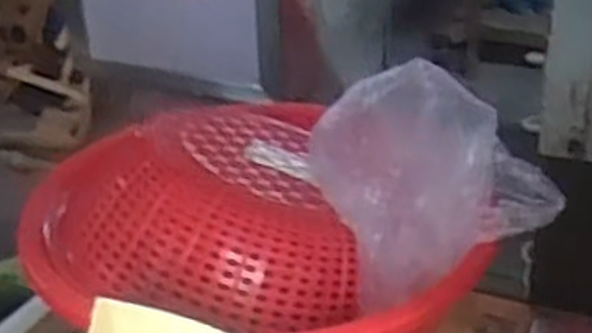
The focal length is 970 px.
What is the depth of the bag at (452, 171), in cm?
81.4
